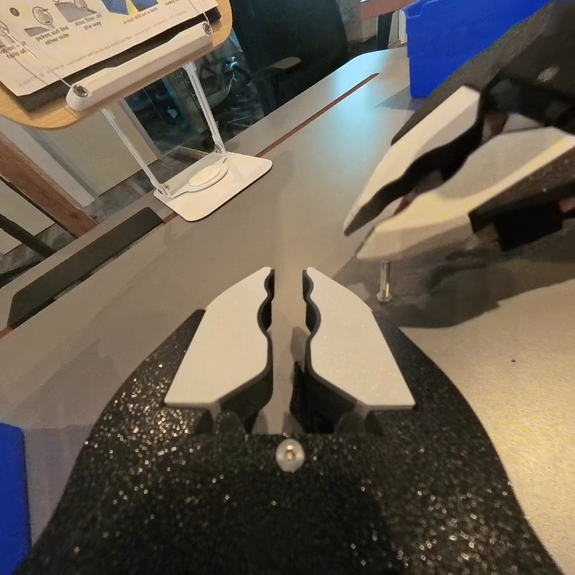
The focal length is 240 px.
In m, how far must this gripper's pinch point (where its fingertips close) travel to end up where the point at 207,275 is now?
0.155

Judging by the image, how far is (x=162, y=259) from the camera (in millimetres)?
319

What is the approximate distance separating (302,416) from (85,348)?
248mm

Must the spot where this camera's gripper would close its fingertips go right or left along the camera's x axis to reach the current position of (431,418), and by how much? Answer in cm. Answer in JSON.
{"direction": "right", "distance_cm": 3.5}

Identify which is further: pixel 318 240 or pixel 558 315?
pixel 318 240

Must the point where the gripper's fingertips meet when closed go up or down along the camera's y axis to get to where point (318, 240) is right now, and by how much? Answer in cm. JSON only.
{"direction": "up", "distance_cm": 4.0}

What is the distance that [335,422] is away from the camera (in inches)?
2.87

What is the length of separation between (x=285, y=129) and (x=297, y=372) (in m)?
0.484

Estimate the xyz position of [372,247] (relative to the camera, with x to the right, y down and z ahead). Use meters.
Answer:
(0.048, -0.023, 0.136)

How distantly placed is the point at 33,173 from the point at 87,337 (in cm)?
228.3

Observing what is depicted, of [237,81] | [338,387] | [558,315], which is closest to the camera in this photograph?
[338,387]

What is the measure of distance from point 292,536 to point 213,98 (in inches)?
120.87

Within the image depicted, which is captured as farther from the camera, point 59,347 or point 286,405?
point 59,347

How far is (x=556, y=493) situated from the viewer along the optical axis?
0.335 feet

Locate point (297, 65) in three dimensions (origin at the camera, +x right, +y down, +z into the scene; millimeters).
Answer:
(29, -655, 713)

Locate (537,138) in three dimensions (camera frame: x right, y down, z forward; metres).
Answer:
(0.100, -0.060, 0.097)

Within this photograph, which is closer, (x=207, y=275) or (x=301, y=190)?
(x=207, y=275)

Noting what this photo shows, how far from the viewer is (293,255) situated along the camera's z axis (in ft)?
0.808

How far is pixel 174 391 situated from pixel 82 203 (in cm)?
391.2

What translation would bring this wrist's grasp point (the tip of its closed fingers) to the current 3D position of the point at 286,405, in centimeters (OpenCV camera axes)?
(-0.2, 8.6, 1.5)

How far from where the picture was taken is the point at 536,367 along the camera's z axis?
0.130m

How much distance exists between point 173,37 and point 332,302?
441 mm

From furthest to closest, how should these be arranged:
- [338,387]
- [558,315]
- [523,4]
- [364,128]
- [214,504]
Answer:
[364,128] → [523,4] → [558,315] → [338,387] → [214,504]

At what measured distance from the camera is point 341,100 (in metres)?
0.486

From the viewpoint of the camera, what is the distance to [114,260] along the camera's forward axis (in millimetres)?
362

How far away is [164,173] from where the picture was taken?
2.784 meters

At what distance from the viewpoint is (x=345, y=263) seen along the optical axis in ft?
0.716
